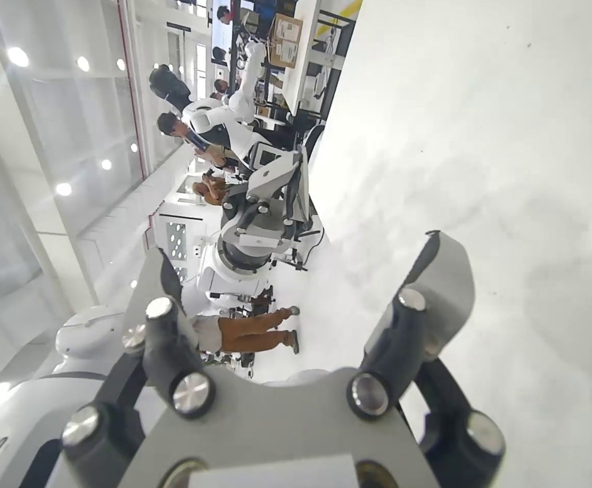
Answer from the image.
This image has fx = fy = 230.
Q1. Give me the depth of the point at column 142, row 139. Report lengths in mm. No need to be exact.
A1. 3851 millimetres.

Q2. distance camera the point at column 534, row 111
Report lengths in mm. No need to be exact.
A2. 124 millimetres.

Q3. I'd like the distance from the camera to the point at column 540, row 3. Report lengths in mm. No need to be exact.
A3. 119 millimetres.

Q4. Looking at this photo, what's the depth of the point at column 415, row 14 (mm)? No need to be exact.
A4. 221 millimetres.

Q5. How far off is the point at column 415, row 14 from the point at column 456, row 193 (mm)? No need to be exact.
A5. 206 millimetres.

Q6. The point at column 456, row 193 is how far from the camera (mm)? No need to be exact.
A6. 173 millimetres.

